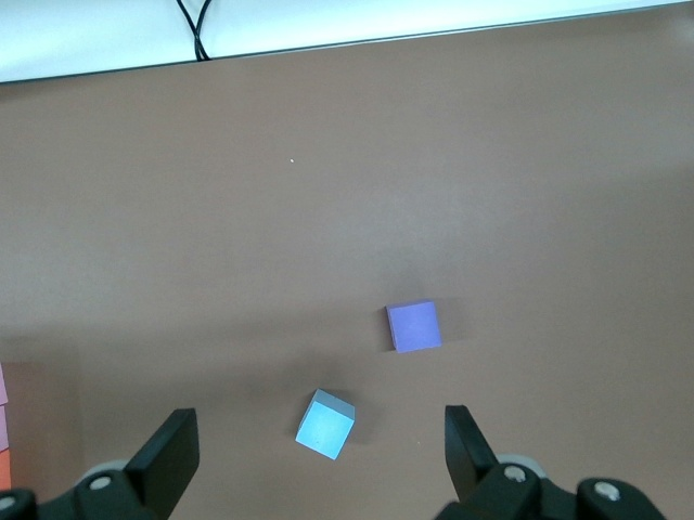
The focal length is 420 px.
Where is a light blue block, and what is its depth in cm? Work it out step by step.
Pixel: (326, 425)
Edge pixels: (306, 414), (347, 435)
Span in pixels = sqrt((347 - 306)^2 + (435 - 414)^2) = 46 px
Physical span: about 6.2 cm
Distance from the camera = focal length * physical span / span in pixels = 420 * 6.2 / 46 = 56.6 cm
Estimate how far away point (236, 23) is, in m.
0.61
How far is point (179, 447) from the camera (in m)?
0.13
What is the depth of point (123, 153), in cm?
61.8
